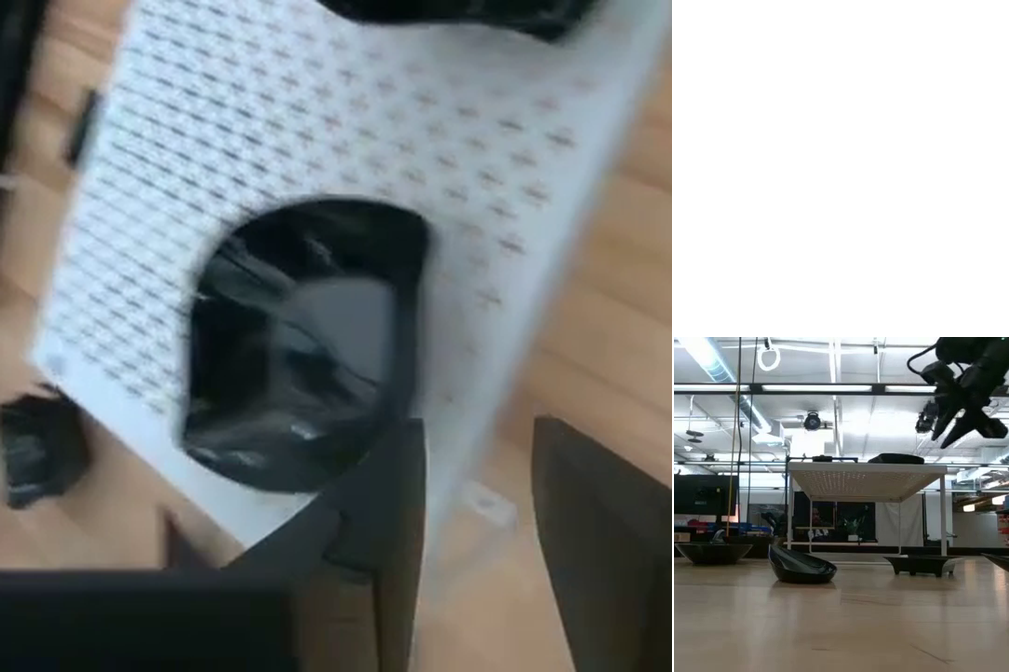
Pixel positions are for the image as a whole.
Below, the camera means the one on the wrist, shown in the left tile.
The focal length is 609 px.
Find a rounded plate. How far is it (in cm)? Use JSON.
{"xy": [301, 346], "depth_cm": 16.8}
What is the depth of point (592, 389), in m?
0.295
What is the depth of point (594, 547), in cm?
7.7
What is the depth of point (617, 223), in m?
0.291
